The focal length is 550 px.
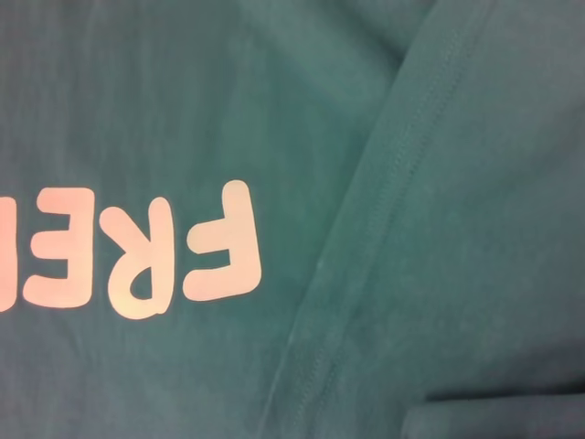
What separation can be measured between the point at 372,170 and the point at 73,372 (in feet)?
0.504

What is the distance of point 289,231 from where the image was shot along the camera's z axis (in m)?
0.224

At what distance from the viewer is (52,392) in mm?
242

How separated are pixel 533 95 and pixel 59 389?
22.1 centimetres

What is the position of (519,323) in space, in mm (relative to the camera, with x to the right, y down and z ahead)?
(77, 35, 194)

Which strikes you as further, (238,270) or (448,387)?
(238,270)

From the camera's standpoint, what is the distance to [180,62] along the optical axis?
0.251 m

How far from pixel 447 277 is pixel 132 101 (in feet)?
0.521

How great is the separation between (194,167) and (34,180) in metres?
0.082

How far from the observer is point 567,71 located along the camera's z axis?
0.599ft

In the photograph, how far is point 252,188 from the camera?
0.232 m

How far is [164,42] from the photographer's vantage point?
25.5 centimetres

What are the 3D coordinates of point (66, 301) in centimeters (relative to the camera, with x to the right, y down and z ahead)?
(-10.3, 3.5, 24.7)

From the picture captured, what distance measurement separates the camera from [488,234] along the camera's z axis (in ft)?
0.656

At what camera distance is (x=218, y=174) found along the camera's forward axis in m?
0.237

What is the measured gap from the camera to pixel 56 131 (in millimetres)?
264

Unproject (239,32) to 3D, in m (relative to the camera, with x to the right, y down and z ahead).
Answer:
(-0.026, -0.083, 0.245)

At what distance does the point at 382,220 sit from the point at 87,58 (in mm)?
162

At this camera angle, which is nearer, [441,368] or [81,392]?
[441,368]

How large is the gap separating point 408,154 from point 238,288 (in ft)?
0.283

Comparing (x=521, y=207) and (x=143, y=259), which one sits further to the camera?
(x=143, y=259)
